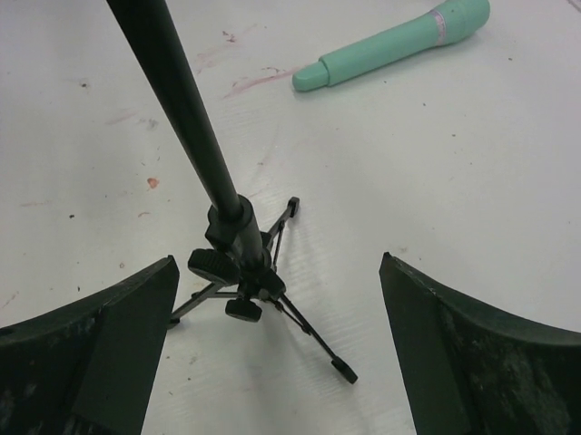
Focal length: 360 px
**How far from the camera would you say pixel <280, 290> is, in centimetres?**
I'd estimate 21.9 cm.

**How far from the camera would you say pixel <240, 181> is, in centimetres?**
I'd estimate 34.9 cm.

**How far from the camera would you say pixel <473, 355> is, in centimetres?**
I'd estimate 7.4 cm.

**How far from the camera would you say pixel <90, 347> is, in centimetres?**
I'd estimate 8.5 cm.

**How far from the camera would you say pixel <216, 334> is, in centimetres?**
I'd estimate 29.0 cm.

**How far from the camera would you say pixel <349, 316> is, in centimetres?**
I'd estimate 29.2 cm.

